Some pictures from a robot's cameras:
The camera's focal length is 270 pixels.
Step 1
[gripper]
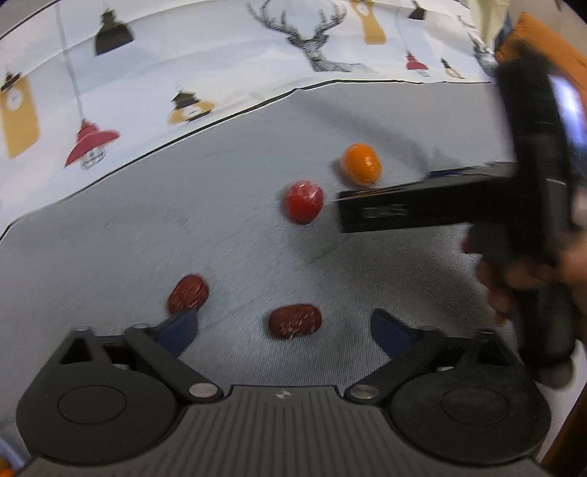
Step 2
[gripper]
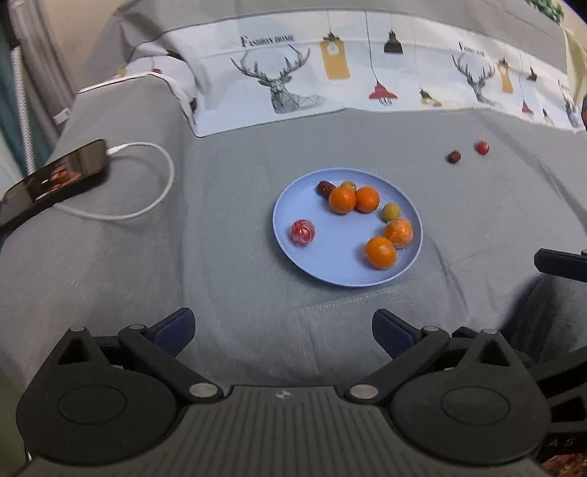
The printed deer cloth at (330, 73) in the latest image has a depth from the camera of 56.1 centimeters.
